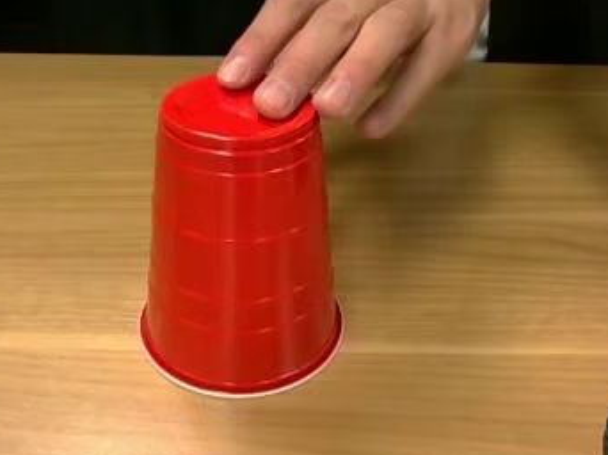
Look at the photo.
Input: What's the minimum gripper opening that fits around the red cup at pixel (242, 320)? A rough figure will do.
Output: 7 cm
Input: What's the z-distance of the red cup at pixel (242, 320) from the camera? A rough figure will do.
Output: 28 cm
